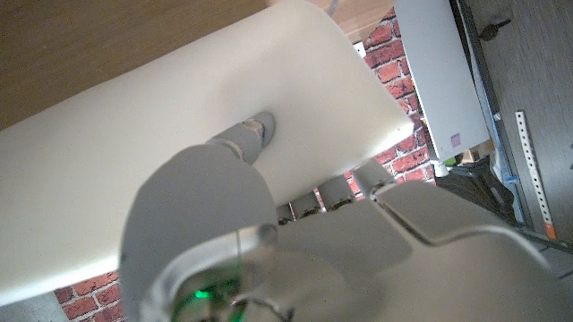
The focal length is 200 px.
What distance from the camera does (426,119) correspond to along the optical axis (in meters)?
1.472

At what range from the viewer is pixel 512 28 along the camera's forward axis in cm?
118.2

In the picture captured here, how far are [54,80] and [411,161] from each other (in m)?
1.028

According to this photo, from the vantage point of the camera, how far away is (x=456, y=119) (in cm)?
148.3

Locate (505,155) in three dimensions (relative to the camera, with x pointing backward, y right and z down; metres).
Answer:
(-1.459, 1.633, -0.073)

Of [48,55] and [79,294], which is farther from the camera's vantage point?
[79,294]

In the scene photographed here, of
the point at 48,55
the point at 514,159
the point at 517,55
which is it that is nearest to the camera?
the point at 48,55

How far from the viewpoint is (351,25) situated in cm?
54.9

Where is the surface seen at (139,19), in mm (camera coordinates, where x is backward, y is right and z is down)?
(-266, -190, -180)

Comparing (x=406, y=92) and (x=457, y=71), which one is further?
(x=457, y=71)

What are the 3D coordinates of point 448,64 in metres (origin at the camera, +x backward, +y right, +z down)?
(-1.449, 1.213, -0.676)

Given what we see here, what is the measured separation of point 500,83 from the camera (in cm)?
133.5

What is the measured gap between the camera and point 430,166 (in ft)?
2.737

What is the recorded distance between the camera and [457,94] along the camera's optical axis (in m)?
1.469

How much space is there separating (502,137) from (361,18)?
1656mm

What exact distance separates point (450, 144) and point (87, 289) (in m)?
2.220

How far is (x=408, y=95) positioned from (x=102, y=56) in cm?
93.2

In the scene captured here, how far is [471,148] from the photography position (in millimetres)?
1520

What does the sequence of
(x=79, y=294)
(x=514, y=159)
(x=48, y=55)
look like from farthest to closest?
(x=514, y=159) → (x=79, y=294) → (x=48, y=55)

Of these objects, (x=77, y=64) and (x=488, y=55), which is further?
(x=488, y=55)

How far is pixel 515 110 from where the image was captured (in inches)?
51.43

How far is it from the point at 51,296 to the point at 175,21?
1.127m

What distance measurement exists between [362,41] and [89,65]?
0.747 meters
